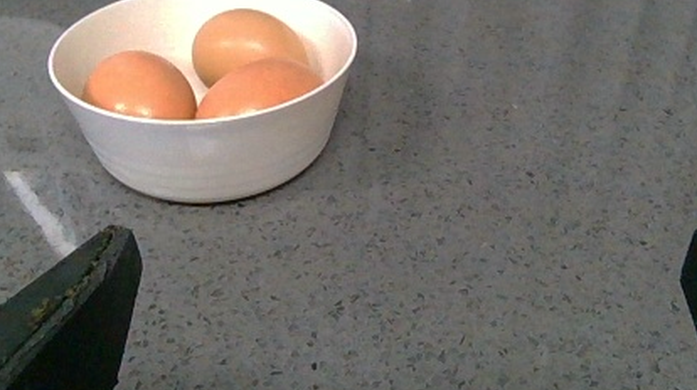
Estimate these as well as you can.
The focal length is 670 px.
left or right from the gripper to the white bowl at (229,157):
left
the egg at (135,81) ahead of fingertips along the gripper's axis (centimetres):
14.2
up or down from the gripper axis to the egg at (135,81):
down
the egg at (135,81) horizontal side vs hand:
left
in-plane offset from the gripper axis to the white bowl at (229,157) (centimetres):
4.8 left, then 6.4 down
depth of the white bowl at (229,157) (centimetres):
23.0
